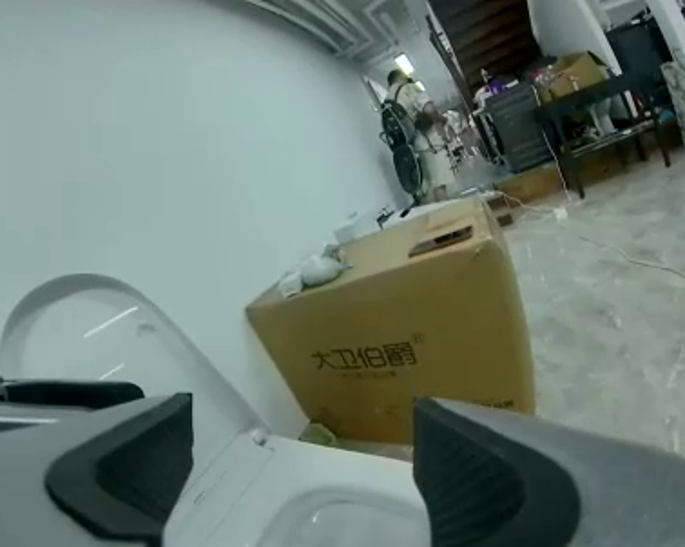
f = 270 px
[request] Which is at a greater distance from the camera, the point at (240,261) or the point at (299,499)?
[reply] point at (240,261)
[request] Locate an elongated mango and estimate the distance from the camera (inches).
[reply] No elongated mango visible
